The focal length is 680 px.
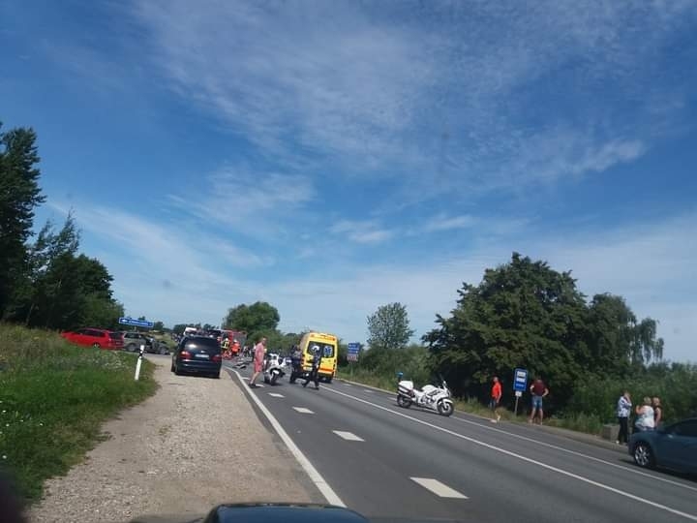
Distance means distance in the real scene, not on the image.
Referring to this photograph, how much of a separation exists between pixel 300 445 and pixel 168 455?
323 centimetres

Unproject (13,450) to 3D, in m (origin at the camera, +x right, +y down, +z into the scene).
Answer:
(-4.00, 2.26, 8.13)

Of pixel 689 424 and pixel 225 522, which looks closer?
pixel 225 522

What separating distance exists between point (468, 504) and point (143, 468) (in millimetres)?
4271

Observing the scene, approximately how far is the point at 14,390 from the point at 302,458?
19.3 ft

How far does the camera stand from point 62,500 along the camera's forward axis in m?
6.96

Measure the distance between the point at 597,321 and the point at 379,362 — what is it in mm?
26909

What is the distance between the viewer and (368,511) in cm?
758

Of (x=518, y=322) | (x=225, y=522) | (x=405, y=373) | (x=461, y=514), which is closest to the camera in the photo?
(x=225, y=522)

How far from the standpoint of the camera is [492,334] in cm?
3856

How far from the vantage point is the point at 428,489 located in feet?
31.1

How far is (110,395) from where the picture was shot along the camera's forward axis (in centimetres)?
1542

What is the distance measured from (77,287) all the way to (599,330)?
140 ft

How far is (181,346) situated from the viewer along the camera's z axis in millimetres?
29109

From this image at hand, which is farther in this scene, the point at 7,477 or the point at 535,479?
the point at 535,479

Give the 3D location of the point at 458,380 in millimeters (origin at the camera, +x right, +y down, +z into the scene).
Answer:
(6719, 7252, 41688)

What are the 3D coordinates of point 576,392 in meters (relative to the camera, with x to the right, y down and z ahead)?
(11.80, 6.79, 35.28)

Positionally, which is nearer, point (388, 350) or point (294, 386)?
point (294, 386)

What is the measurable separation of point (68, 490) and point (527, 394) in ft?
113

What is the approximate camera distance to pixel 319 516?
327cm

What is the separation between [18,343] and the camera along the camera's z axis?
92.3 feet

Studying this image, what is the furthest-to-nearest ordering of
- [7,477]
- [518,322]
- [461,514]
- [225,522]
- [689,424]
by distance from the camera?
[518,322] > [689,424] > [461,514] > [225,522] > [7,477]

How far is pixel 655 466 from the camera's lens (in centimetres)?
1692
